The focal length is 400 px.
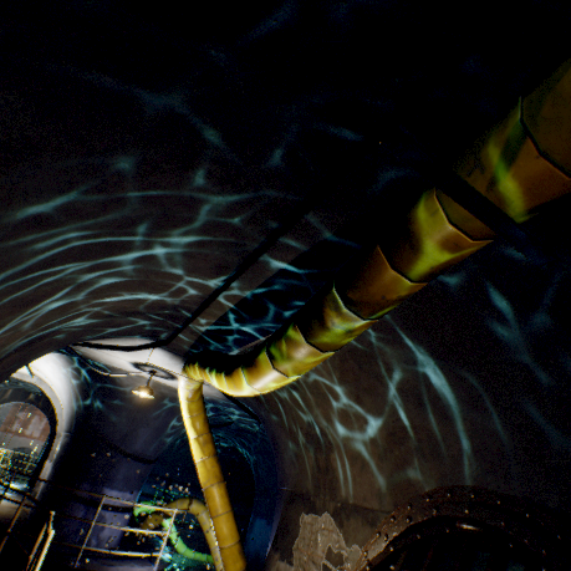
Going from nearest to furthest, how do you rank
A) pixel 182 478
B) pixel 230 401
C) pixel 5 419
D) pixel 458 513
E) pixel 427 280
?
pixel 427 280
pixel 458 513
pixel 230 401
pixel 182 478
pixel 5 419

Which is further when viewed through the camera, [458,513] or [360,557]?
[360,557]

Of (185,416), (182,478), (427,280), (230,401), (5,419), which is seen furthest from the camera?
(5,419)

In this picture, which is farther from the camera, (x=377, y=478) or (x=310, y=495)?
(x=310, y=495)

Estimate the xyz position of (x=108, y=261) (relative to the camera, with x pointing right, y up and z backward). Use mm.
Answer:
(-1402, 173, -3299)

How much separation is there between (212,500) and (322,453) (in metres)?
2.75

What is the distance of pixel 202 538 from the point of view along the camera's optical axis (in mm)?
16105

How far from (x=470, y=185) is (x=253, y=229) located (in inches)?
67.1

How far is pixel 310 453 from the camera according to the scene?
5603mm

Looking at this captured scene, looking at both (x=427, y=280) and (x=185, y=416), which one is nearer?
(x=427, y=280)

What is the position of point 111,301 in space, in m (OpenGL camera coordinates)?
(-1.83, -0.19, -4.32)

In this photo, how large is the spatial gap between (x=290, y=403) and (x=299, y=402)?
0.87ft

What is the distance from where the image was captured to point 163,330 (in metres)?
5.83

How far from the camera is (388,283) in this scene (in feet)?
7.53

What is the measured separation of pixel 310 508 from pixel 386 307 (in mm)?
4244

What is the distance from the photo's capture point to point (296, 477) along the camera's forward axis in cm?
592

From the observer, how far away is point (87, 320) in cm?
472

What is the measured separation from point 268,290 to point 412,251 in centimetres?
182

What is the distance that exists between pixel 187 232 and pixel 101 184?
2.89 ft

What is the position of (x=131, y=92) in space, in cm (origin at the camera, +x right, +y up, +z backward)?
(-62, 77, -173)

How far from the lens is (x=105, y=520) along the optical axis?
30.1 ft

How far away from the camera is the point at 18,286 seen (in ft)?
9.69

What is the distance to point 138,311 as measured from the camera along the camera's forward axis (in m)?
4.92
